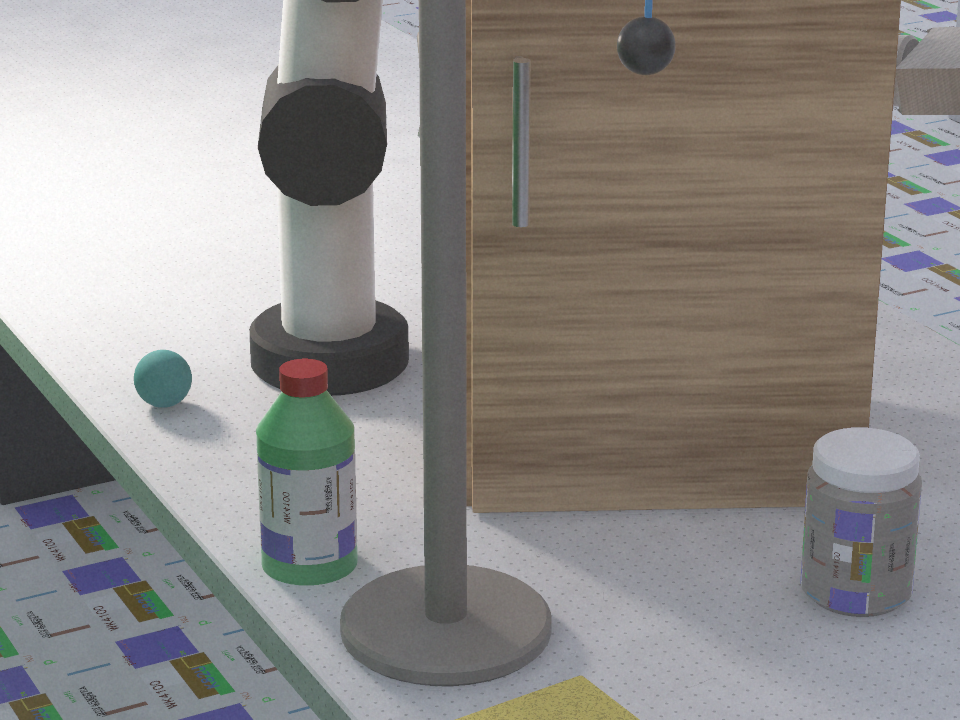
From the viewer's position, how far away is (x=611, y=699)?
132.5 cm

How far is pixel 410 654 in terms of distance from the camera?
1400 mm

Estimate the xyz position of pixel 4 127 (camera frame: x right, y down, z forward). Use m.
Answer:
(-0.472, -0.231, 2.343)

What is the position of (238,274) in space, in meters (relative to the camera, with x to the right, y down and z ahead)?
(-0.203, -0.072, 1.987)

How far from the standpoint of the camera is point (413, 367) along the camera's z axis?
1813mm

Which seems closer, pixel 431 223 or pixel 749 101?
pixel 431 223

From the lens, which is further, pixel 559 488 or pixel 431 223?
pixel 559 488

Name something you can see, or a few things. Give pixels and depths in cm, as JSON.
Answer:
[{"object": "ball", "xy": [646, 45], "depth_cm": 122.9}]

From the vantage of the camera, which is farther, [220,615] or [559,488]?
[220,615]

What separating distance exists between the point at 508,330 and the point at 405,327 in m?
0.276

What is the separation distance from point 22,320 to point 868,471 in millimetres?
771

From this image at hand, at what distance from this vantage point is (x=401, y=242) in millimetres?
2055

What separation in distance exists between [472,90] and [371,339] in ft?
1.151

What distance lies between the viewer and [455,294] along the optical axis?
134.7cm

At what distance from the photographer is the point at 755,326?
1.541 meters

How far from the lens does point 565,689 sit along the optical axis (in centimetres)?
133.4

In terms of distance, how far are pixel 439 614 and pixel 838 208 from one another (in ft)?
1.201

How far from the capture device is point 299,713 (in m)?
2.731
